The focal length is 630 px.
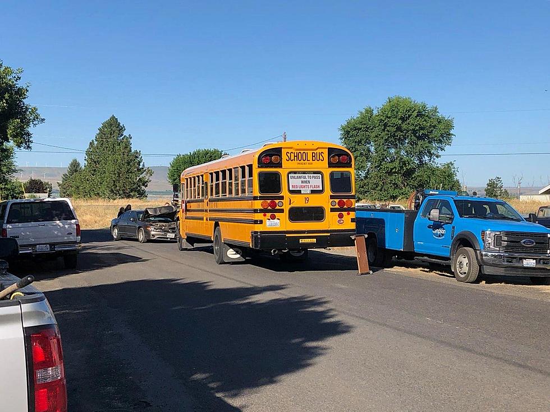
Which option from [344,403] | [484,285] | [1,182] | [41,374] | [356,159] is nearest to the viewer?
[41,374]

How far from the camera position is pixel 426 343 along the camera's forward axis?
782 cm

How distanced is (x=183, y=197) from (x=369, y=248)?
8204 mm

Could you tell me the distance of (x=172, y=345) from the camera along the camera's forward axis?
25.7 feet

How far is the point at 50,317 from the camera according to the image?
2.88 metres

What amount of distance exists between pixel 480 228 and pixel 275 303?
5.56 meters

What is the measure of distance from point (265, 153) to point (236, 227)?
7.56 ft

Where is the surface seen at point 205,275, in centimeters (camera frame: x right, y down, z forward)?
(-170, 170, 1529)

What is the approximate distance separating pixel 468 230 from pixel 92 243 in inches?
745

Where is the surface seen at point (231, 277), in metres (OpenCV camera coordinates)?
(-1.03, 1.69, 14.88)

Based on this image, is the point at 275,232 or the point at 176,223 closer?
the point at 275,232

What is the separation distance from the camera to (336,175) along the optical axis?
16141 mm

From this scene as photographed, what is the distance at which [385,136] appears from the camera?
6438 centimetres

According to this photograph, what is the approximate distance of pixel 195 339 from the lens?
816 centimetres

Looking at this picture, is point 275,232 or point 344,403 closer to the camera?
point 344,403

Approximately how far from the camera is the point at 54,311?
33.9 feet

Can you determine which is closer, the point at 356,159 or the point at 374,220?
the point at 374,220

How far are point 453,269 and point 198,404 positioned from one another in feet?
33.6

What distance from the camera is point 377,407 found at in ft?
17.8

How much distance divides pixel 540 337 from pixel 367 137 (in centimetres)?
5902

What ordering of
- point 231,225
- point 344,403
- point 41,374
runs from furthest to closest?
point 231,225, point 344,403, point 41,374

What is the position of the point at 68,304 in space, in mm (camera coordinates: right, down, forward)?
(-3639, 1733, 11070)

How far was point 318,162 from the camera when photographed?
52.5 ft
